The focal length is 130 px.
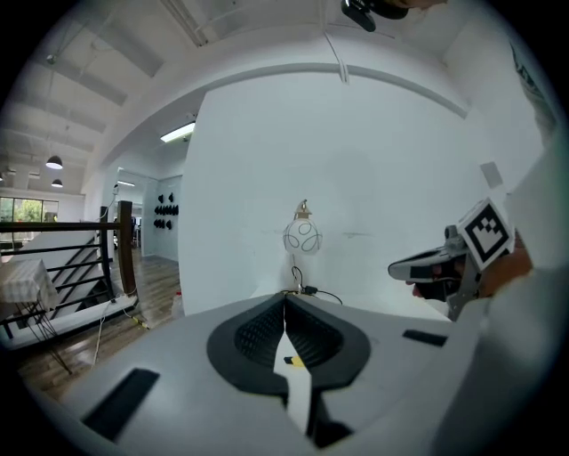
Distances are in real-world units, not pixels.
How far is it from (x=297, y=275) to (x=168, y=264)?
12.473ft

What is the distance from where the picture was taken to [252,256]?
25.66 inches

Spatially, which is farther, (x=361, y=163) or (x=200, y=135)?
(x=200, y=135)

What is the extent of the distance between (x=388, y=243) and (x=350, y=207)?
0.857ft

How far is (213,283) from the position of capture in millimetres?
694

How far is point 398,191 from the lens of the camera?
0.537 metres

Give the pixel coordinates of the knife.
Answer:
(292, 360)

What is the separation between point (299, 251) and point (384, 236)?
45.7 centimetres

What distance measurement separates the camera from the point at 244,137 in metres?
0.658

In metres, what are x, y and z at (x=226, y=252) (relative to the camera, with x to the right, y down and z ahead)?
(-0.309, 0.133, 0.676)

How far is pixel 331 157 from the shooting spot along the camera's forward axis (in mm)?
588

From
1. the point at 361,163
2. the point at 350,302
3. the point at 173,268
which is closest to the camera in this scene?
the point at 350,302

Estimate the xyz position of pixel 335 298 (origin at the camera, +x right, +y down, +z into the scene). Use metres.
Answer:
(0.231, 0.322, 0.543)

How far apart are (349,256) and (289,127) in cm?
72.1

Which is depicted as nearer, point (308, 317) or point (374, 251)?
point (308, 317)

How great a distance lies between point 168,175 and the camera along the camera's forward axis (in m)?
3.123

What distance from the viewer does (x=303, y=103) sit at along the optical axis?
605 mm

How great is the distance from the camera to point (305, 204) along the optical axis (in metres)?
0.458
